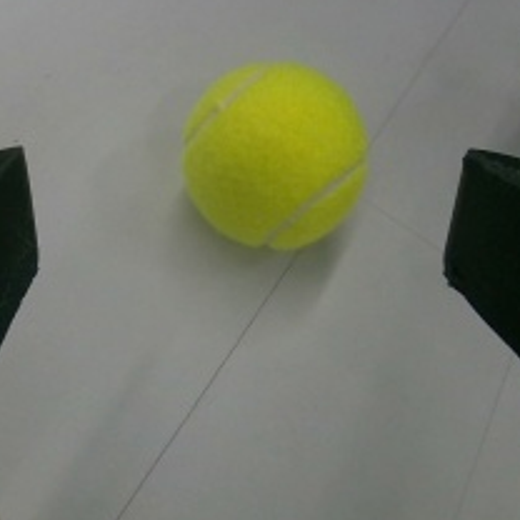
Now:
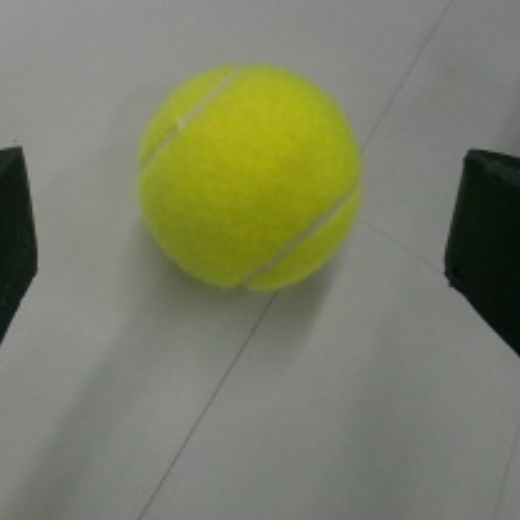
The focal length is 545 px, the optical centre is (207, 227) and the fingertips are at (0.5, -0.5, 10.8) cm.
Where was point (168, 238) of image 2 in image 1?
[207, 199]
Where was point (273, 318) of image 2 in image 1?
[291, 279]
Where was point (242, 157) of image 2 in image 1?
[271, 129]
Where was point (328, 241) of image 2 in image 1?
[340, 202]
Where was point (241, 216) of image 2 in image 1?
[269, 177]
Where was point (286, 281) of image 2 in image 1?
[304, 239]
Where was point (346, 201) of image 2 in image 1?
[355, 170]
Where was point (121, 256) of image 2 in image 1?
[162, 222]
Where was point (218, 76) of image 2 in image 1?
[251, 68]
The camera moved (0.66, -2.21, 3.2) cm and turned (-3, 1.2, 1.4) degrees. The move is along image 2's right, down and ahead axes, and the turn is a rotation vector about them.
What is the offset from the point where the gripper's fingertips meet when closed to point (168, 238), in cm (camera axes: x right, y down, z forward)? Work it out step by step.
Same point in image 1: (207, 199)
Lens distortion: small
Without the rotation = (207, 199) rotated by (3, -1.2, -1.4) degrees = (195, 170)
Shift in y = 170 - 238 = -68 px
Pixels from centre = 170 - 227 = -57 px
Depth = (focal length * move down - pixels from centre * move ahead) / shift = (545 * (-2.21) - (-57) * 3.2) / (-68) = (-1204.45 - (-182.4)) / (-68) = -1022.05 / (-68) = 15.0 cm
Right of the camera = (x - centre x) * depth / focal length = (168 - 207) * 15.0 / 545 = -1.1 cm
Down from the camera = (y - centre y) * depth / focal length = (238 - 227) * 15.0 / 545 = 0.3 cm
From the fingertips = (right, down, depth) - fingertips = (-1.1, 0.3, 15.0) - (0.5, -0.5, 10.8) = (-1.6, 0.8, 4.2) cm
If I closed now, would that point be between the fingertips? no
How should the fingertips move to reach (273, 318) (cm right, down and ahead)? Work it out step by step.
Same point in image 1: (291, 279)
Lens distortion: small
Without the rotation = (291, 279) rotated by (3, -1.2, -1.4) degrees = (280, 248)
Shift in y = 248 - 318 = -70 px
Pixels from centre = 248 - 227 = 21 px
Depth = (focal length * move down - pixels from centre * move ahead) / shift = (545 * (-2.21) - 21 * 3.2) / (-70) = (-1204.45 - 67.2) / (-70) = -1271.65 / (-70) = 18.2 cm
Right of the camera = (x - centre x) * depth / focal length = (273 - 207) * 18.2 / 545 = 2.2 cm
Down from the camera = (y - centre y) * depth / focal length = (318 - 227) * 18.2 / 545 = 3.0 cm
From the fingertips = (right, down, depth) - fingertips = (2.2, 3.0, 18.2) - (0.5, -0.5, 10.8) = (1.7, 3.5, 7.4) cm
If I closed now, would that point be between the fingertips? no
